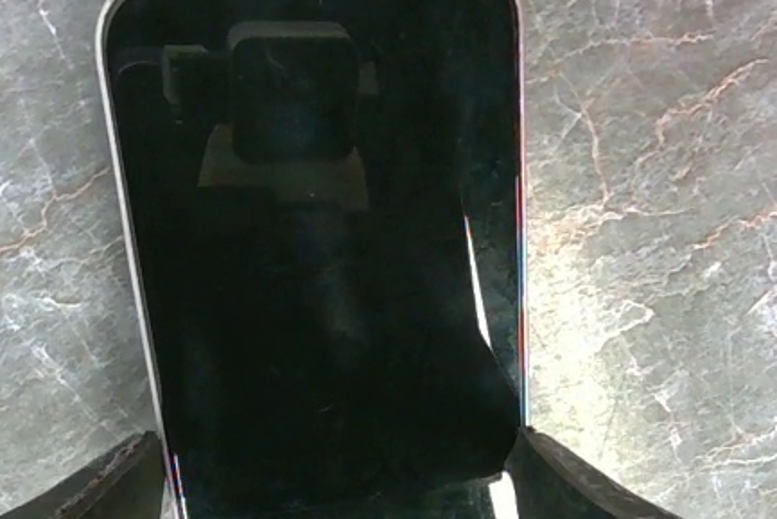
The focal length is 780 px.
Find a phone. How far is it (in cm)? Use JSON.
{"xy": [313, 78], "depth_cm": 13.3}
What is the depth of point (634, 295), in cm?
15.3
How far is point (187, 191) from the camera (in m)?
0.137
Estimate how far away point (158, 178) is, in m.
0.136
